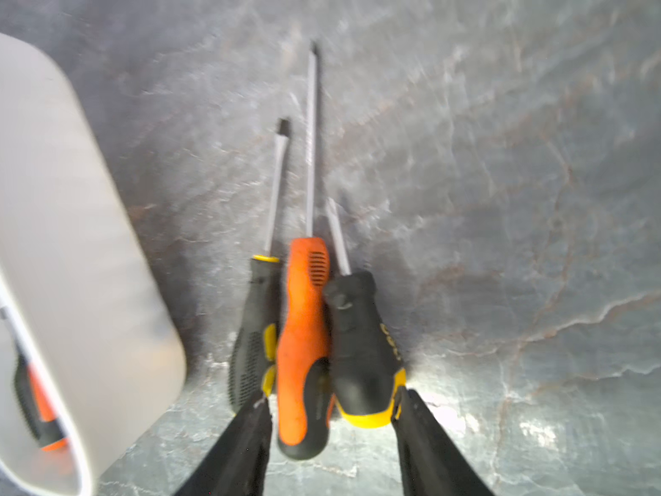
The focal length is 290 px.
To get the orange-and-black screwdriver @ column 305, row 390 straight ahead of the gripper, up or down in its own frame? down
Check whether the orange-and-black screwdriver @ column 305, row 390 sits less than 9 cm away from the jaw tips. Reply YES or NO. YES
